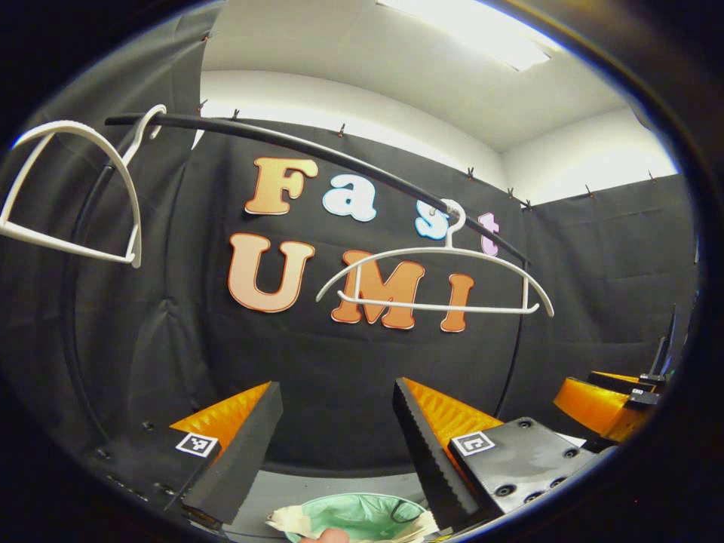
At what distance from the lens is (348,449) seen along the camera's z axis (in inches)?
31.73

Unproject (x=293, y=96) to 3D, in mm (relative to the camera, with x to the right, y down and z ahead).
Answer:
(-461, -1503, 1297)

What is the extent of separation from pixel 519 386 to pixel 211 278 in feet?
4.804

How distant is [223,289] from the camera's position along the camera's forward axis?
2.586 feet

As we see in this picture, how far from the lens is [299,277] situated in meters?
0.863

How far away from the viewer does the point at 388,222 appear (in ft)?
3.325

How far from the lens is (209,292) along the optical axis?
0.778 meters

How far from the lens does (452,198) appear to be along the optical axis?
1.132 metres

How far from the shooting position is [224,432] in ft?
0.255

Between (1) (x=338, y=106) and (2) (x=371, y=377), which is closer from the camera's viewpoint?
(2) (x=371, y=377)

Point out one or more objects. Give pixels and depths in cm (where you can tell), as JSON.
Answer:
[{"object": "black rail", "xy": [308, 151], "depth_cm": 25.6}, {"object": "mint-green hamper", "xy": [357, 513]}]

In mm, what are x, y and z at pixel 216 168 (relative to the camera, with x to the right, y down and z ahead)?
(-624, -522, 826)

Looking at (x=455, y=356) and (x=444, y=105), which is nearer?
(x=455, y=356)

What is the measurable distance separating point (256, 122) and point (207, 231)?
0.664m

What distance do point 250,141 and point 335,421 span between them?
1.428 meters

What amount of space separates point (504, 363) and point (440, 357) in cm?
45.7

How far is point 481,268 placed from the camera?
42.63 inches

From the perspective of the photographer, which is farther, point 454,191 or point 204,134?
point 454,191
